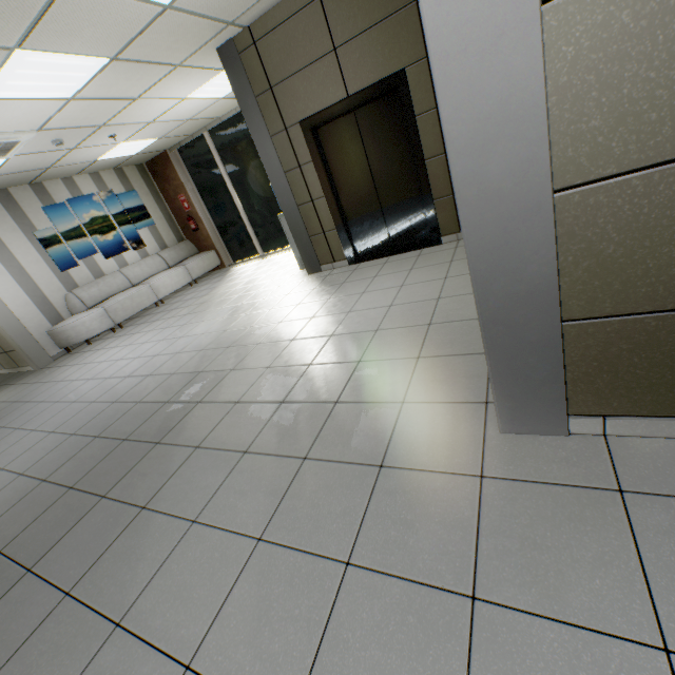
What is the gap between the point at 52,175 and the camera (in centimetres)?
709

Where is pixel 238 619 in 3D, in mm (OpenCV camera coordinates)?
(-405, 1159, 1387)

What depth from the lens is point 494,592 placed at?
117 centimetres

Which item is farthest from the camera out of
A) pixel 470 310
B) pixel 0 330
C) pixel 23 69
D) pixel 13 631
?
pixel 0 330

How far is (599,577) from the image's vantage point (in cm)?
111

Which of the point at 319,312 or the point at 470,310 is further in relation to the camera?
the point at 319,312

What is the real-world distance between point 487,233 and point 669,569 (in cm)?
123

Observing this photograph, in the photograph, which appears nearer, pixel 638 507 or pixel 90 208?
pixel 638 507

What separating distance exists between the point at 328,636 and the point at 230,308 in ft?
16.9

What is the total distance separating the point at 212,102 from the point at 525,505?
8.07m

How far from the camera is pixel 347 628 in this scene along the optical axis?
1231 millimetres

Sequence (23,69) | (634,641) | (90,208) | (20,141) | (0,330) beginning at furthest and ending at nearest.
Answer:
(90,208) > (0,330) > (20,141) > (23,69) > (634,641)

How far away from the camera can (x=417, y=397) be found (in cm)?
218

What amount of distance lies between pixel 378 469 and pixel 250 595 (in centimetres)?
79

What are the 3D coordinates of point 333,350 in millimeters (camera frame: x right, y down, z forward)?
(-34, 122, 3135)

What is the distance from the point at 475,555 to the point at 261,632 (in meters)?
0.88

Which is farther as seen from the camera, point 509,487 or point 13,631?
point 13,631

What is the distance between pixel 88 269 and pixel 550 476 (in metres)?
9.54

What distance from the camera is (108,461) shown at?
283 centimetres

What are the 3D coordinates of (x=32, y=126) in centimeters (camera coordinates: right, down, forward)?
(-415, -287, 459)

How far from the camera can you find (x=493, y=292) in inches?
53.3

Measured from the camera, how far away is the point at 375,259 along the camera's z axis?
207 inches

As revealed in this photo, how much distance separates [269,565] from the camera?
1.54m
